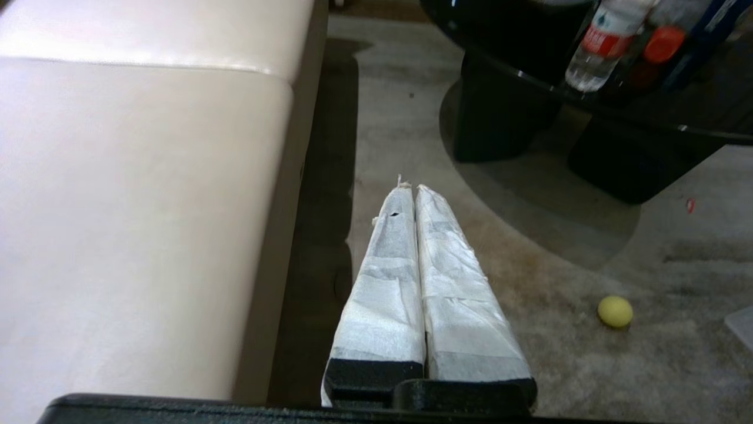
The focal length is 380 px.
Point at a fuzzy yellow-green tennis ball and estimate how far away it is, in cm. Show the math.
Position in the image: (615, 310)
Opposite edges: (608, 325), (622, 297)
Apparent size = sqrt((622 - 608)^2 + (325 - 297)^2) = 31 px
Physical size ≈ 6.8 cm
Depth = focal length * physical size / apparent size = 380 * 6.8 / 31 = 83.4 cm
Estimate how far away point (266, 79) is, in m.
0.596
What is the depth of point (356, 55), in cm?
149.6
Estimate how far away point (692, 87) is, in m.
0.695
